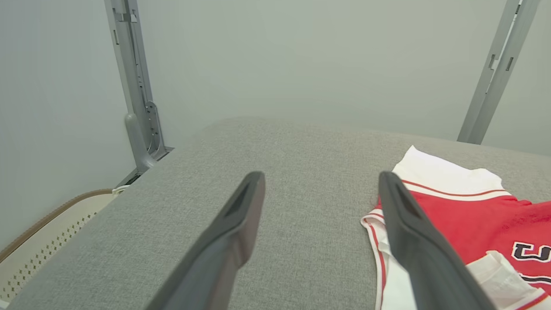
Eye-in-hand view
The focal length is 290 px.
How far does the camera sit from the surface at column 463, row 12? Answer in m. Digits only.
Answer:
0.637
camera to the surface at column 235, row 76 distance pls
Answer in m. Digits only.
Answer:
0.871
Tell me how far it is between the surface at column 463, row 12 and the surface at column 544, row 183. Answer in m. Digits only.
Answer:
0.481
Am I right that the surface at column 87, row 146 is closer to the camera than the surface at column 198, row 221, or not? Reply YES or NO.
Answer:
NO
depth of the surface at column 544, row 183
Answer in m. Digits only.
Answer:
0.361
